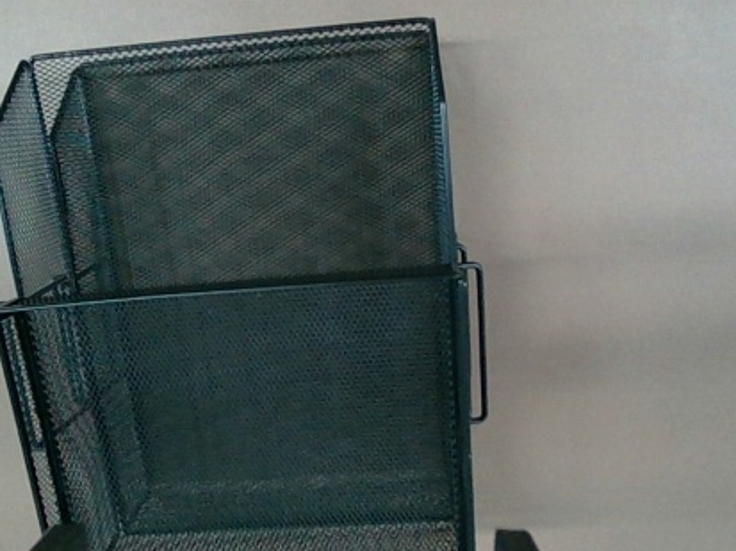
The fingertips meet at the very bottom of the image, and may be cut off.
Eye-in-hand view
To be level with the basket @ 273,430, the gripper must still advance 35.7 centimeters.
Relative to the end effector, the basket @ 273,430 falls on the left.
